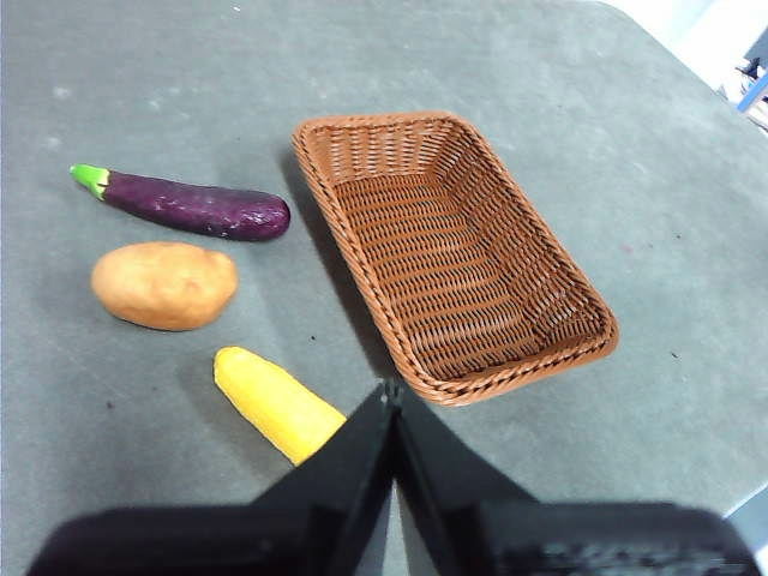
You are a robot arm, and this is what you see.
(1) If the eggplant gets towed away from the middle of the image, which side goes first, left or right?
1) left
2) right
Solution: 1)
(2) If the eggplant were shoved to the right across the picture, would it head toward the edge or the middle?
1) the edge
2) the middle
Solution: 2)
